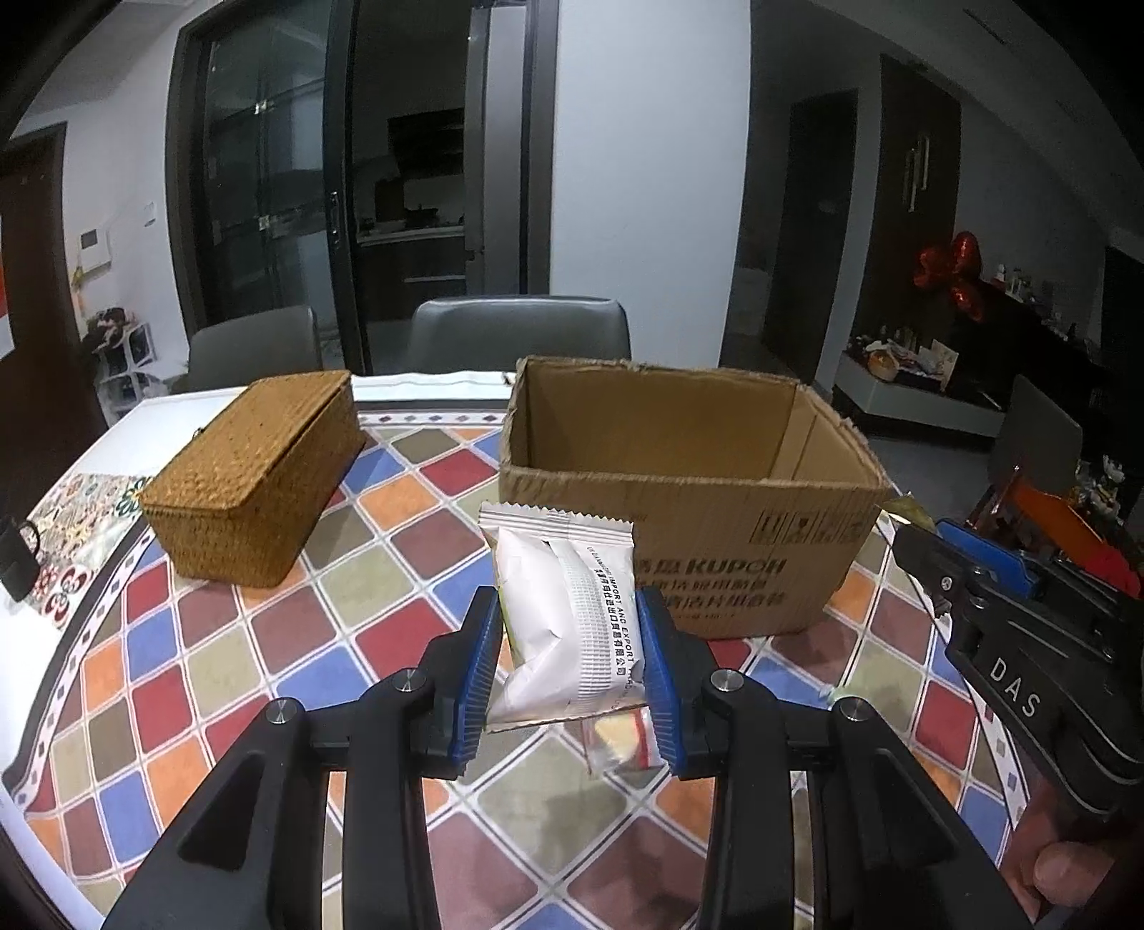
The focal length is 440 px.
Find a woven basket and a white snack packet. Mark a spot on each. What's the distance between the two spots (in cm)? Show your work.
Woven basket: pixel (236, 505), depth ≈ 26.5 cm
White snack packet: pixel (565, 582), depth ≈ 10.5 cm
Gap across the image ≈ 25.1 cm
Depth gap = 26.5 - 10.5 = 16.0 cm
Straight-line distance = sqrt(gap across the image^2 + depth gap^2) = sqrt(25.1^2 + 16.0^2) = 29.8 cm
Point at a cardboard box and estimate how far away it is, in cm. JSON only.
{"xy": [748, 492], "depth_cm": 20.8}
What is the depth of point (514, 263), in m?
1.34
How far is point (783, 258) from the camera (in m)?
2.77
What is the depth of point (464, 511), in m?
0.41
